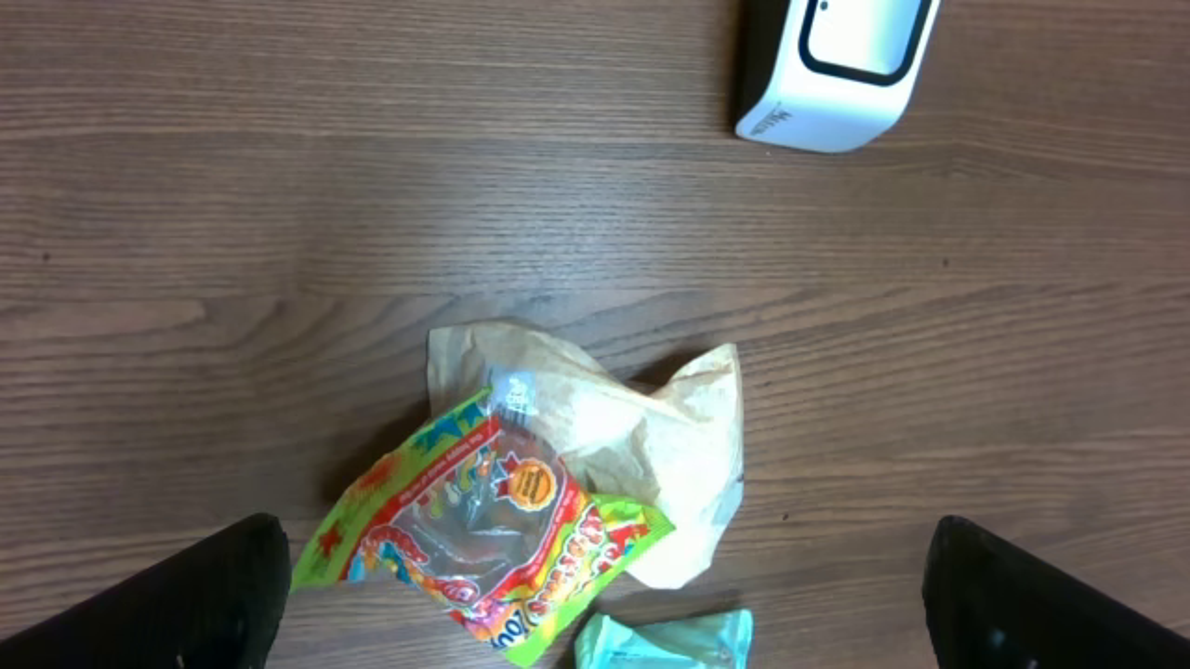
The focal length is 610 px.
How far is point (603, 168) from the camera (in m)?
0.370
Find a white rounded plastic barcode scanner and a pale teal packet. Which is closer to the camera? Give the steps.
White rounded plastic barcode scanner: at (832, 49), depth ≈ 32.9 cm
Pale teal packet: at (703, 642), depth ≈ 37.8 cm
Depths: 32.9 < 37.8
Answer: white rounded plastic barcode scanner
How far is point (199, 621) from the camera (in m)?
0.073
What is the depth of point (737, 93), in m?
0.390
